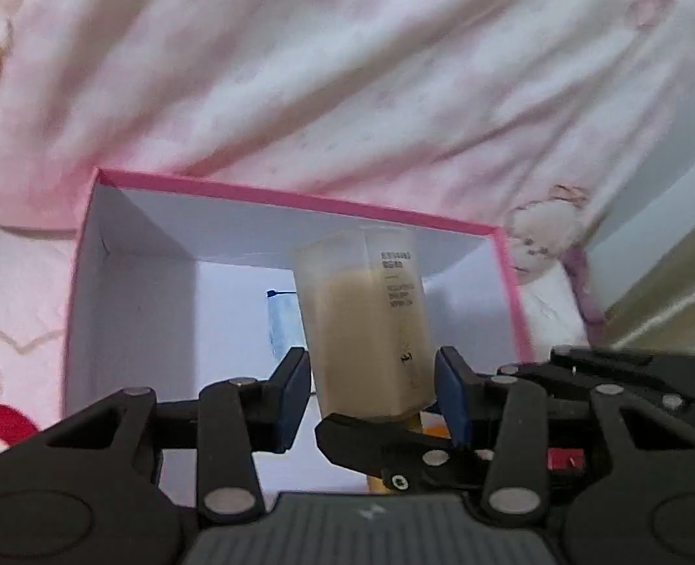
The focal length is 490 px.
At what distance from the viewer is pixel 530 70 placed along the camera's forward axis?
0.942 ft

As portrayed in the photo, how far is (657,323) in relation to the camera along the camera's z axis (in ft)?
2.141

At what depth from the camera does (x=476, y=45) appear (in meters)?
0.272

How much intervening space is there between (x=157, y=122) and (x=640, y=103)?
367 mm

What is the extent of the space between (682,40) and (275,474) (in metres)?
0.465

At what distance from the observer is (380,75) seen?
0.902 feet

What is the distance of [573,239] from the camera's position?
1.429ft

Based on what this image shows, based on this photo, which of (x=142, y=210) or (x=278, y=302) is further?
(x=278, y=302)

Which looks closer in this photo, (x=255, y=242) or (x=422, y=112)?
(x=422, y=112)

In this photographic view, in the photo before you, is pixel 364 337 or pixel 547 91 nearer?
pixel 364 337

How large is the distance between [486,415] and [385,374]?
44 mm

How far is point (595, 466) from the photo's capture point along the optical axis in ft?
0.242

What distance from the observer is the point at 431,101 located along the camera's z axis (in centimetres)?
29.4

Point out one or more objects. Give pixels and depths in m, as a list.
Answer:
- pink box [514, 289]: 0.337 m
- foundation bottle [365, 328]: 0.150 m

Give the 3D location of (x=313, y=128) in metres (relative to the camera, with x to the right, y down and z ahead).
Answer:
(-0.022, -0.097, 0.295)

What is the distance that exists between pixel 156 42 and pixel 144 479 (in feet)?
0.734

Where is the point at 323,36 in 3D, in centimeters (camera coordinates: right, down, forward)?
(-1.4, -13.6, 24.6)

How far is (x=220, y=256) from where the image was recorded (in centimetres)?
35.4
